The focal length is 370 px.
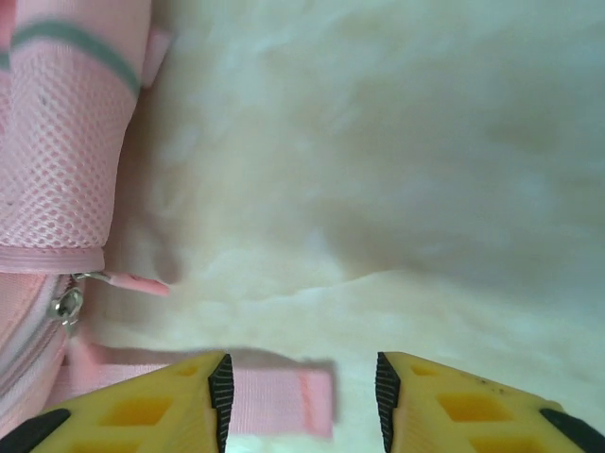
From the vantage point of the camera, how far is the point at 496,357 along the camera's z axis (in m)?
0.14

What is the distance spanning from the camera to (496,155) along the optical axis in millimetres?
145

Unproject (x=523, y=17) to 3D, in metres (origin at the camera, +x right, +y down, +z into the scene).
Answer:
(0.088, -0.085, 0.147)

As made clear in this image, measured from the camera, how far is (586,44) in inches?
5.53

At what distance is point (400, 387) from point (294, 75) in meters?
0.14

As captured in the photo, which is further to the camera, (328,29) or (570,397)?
(328,29)

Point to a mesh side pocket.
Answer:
(53, 179)

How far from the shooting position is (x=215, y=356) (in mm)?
86

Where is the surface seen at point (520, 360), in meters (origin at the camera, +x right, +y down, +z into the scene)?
(0.081, 0.048, 0.136)

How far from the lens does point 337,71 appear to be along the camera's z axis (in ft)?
0.54

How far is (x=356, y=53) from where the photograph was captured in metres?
0.16

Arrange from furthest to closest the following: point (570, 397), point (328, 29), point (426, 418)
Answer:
1. point (328, 29)
2. point (570, 397)
3. point (426, 418)

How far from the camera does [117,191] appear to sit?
0.19 meters

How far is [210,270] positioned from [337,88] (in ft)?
0.33

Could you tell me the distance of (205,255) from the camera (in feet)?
0.56

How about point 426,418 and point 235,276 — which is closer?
point 426,418

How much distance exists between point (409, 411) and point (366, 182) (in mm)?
104
